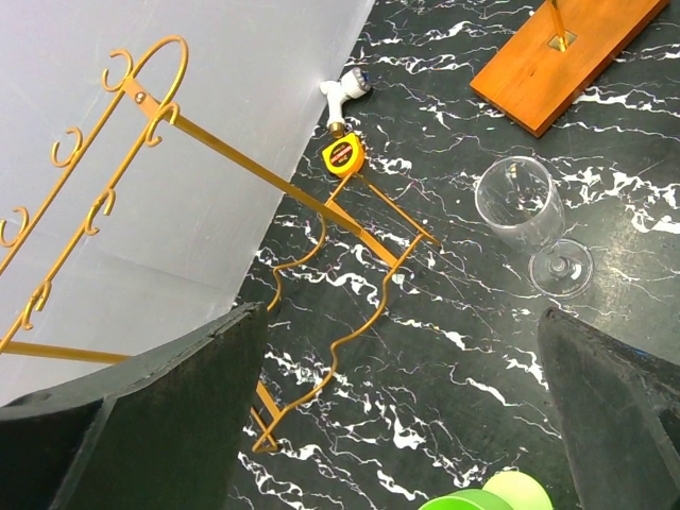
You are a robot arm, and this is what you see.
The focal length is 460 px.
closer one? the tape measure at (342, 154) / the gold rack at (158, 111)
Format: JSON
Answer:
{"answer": "gold rack"}
